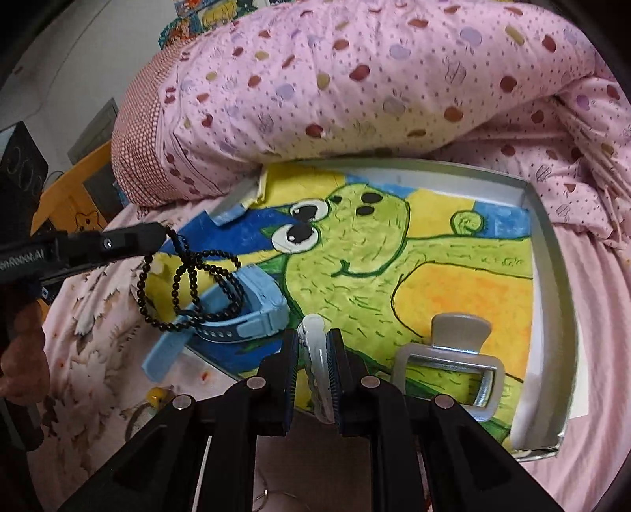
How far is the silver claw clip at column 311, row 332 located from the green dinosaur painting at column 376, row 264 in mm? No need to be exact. About 99 mm, straight-line.
